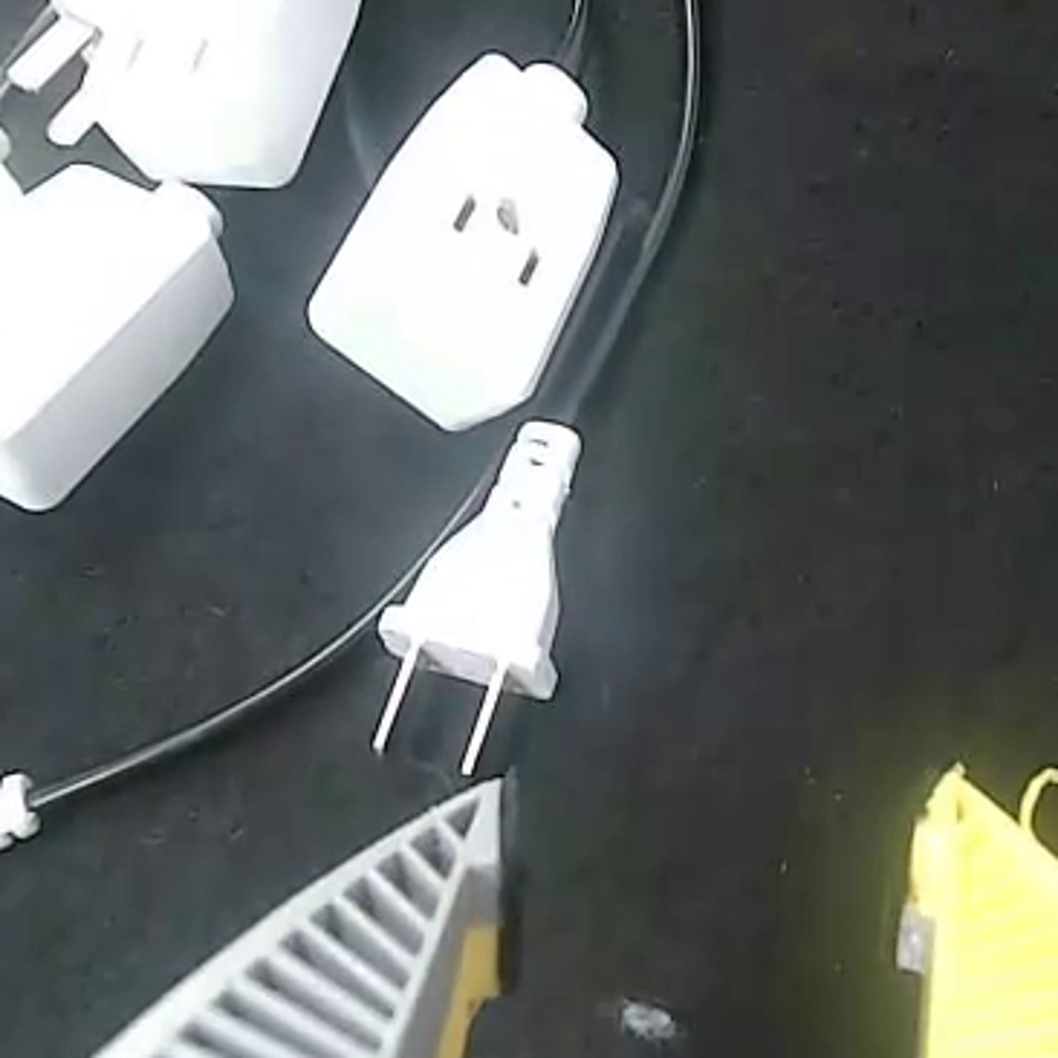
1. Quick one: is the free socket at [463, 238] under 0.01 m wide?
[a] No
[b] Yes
[a] No
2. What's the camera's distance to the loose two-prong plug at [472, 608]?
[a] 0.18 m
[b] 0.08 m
[a] 0.18 m
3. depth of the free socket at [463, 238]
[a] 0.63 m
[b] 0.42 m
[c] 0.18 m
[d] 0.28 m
[c] 0.18 m
